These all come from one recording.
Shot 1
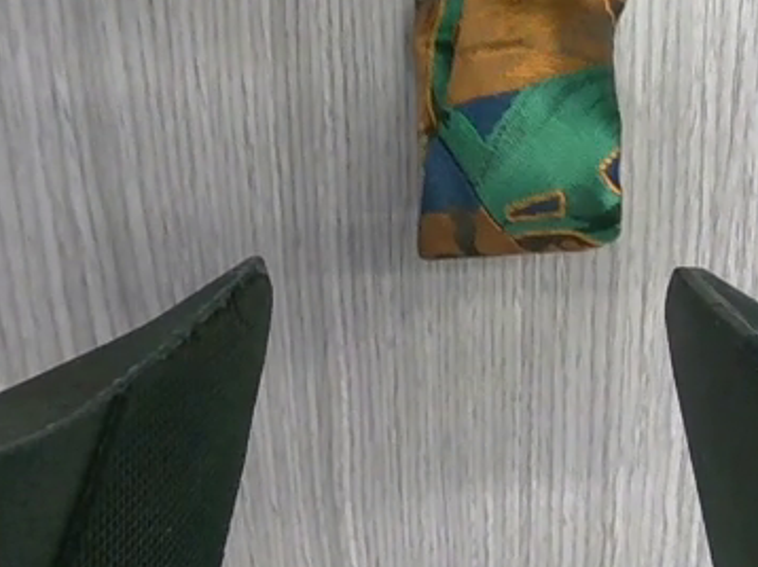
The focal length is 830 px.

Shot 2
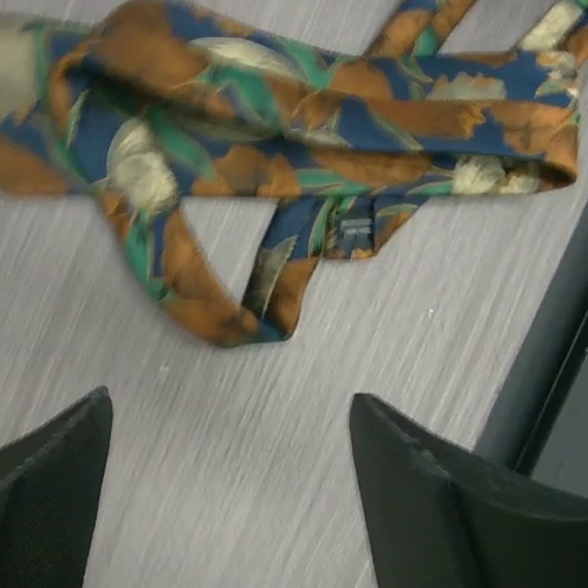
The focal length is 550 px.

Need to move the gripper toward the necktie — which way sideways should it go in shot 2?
Left
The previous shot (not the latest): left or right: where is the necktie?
Right
